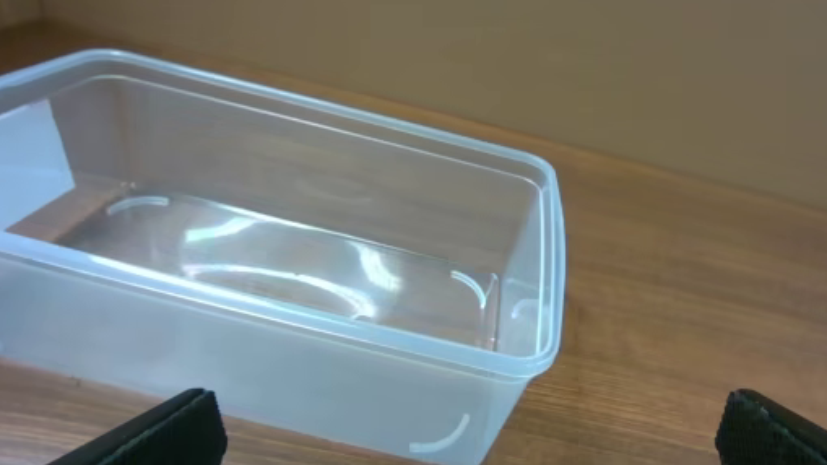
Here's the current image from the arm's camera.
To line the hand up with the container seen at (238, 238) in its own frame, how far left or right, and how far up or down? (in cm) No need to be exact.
17 centimetres left / 10 centimetres down
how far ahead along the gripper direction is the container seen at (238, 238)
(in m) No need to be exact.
0.26 metres
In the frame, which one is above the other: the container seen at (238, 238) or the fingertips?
the container seen at (238, 238)
